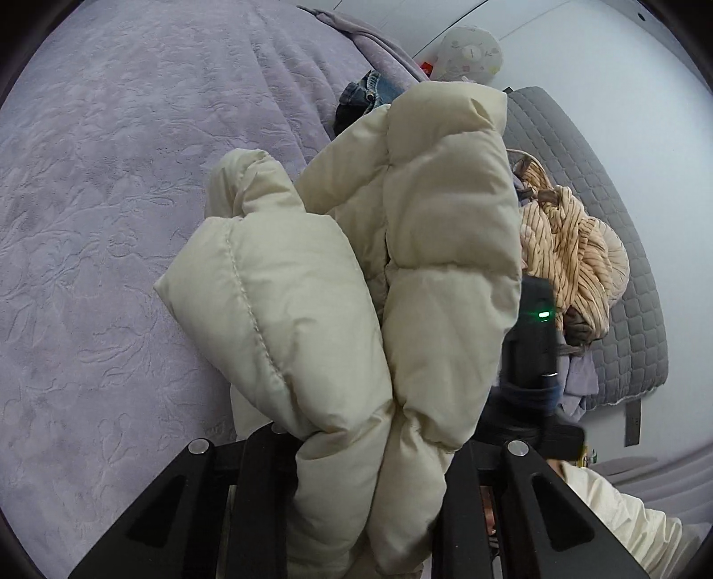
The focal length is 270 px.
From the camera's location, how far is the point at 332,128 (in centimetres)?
38.6

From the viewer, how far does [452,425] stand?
0.060 meters

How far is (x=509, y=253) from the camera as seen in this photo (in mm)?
64

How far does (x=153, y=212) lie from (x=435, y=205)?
0.250 metres

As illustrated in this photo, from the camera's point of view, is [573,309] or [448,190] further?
[573,309]

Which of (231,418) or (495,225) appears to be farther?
(231,418)

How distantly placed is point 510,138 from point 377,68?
750 mm

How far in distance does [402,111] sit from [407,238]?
4.8cm

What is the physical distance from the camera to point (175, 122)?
0.226 meters

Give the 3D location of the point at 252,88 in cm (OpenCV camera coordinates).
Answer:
(-16.6, -33.4, 30.6)

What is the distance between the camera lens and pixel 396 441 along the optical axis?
0.064 metres

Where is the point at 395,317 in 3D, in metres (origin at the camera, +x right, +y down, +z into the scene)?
(0.011, 0.004, 0.078)

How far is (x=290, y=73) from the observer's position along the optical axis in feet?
1.253

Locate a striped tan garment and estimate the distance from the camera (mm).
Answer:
[566,250], 614 mm

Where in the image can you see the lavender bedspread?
(134, 178)

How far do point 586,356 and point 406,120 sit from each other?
3.022 ft

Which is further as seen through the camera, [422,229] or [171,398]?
[171,398]

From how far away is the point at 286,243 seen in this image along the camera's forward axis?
70mm

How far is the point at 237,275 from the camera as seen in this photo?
63mm
